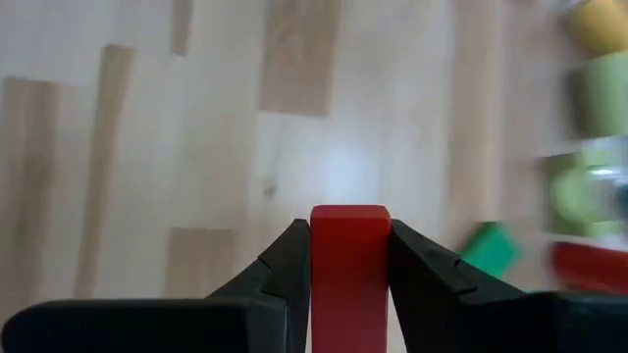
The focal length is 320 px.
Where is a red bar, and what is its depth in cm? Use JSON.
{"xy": [350, 270], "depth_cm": 9.6}
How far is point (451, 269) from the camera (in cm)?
7.0
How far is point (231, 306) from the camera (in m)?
0.04
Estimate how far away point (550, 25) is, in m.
0.26
